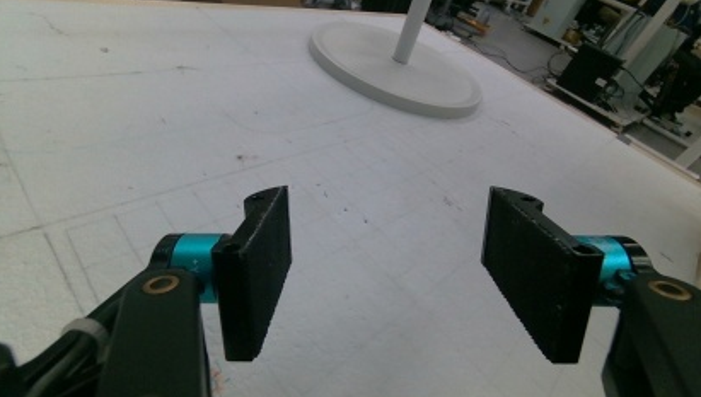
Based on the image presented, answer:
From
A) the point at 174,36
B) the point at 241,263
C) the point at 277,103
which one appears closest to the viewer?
the point at 241,263

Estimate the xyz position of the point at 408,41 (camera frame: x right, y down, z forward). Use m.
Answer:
(0.065, -0.175, 0.412)

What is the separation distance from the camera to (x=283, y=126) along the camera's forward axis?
0.913 ft

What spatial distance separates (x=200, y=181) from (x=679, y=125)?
4.10 m

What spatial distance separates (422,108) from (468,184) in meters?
0.10

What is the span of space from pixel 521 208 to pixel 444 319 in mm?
118

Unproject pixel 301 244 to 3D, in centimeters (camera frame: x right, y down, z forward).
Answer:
(-2.7, 2.5, 20.0)

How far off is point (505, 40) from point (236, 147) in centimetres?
410.5

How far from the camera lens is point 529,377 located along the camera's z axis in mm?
179

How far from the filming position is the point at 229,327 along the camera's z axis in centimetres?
7.4

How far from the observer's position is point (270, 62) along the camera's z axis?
35.2 centimetres

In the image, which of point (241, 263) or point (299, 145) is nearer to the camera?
point (241, 263)

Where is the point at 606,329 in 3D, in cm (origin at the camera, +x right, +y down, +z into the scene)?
(15.4, 7.9, 22.0)

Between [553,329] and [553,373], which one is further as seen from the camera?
[553,373]

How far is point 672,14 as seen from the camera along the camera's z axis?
2887 mm

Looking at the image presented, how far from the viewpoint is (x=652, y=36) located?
9.604 ft

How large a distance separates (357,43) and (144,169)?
305 mm

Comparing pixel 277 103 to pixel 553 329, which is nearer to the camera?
pixel 553 329

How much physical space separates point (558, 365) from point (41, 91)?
339mm

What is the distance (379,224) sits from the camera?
0.23 meters

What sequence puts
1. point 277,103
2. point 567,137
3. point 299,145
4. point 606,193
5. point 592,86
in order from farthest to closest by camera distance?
point 592,86, point 567,137, point 606,193, point 277,103, point 299,145

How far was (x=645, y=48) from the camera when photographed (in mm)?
2978

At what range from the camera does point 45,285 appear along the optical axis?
0.15m
